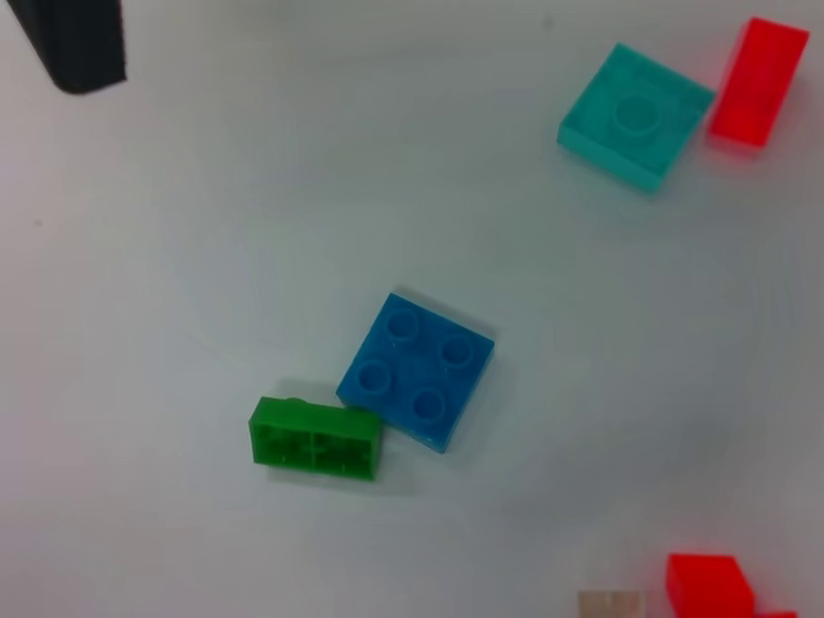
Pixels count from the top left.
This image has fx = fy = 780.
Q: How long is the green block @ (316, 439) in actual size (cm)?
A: 3.2 cm.
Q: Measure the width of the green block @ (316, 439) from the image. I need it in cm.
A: 1.7 cm.
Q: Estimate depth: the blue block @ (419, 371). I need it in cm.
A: 19.6 cm.
